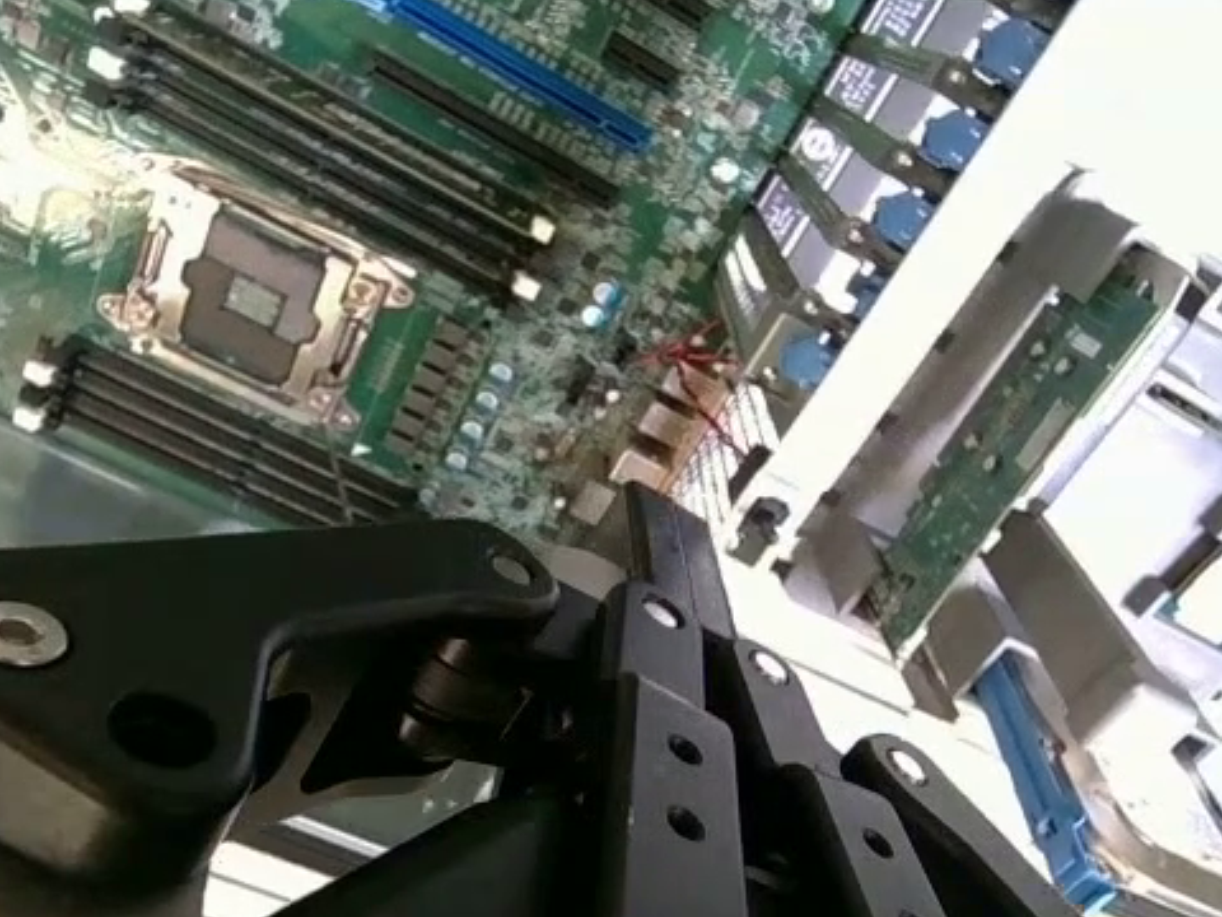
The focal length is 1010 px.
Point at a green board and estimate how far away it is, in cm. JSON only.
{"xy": [1078, 347], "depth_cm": 34.2}
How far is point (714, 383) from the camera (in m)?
0.364
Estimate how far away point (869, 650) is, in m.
0.477
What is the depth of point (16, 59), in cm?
32.9
